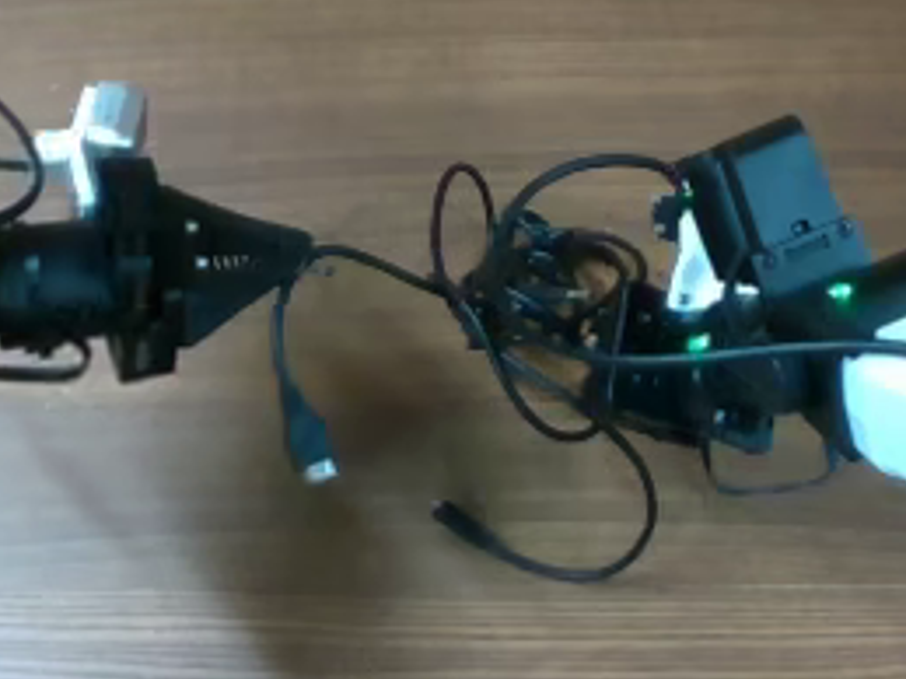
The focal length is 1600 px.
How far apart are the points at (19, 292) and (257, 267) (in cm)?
11.4
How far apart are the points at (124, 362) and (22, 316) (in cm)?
6.2
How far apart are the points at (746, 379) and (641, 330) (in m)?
0.074
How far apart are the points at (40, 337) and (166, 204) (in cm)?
8.8
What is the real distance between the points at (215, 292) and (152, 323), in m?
0.033
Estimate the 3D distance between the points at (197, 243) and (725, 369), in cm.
26.8
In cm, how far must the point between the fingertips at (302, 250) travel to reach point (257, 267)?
3.1
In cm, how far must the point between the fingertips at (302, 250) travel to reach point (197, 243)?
5.2
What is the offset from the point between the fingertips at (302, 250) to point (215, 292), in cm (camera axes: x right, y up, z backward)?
-3.7, -2.6, 4.1
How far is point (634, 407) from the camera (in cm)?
78.1
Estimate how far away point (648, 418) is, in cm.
78.9
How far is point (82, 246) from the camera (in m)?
0.738
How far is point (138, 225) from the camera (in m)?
0.762
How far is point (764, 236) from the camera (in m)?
0.682
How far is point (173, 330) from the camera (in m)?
0.764
